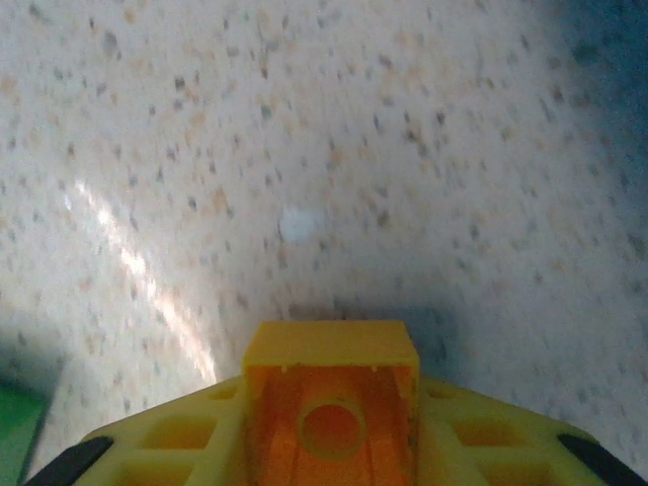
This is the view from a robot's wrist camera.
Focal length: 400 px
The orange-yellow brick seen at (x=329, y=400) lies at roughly 2.9 in from the camera.
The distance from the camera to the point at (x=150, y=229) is 3.6 in.
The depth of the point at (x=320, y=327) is 3.4 in.
